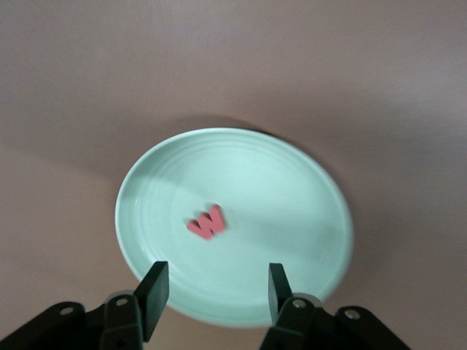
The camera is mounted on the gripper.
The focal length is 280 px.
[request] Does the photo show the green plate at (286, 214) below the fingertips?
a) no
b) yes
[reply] a
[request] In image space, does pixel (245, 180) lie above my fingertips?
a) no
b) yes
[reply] b
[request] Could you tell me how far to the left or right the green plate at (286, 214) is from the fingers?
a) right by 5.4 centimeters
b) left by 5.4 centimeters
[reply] a
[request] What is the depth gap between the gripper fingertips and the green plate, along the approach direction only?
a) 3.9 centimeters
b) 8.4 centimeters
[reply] b
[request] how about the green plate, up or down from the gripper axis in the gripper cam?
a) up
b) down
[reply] a
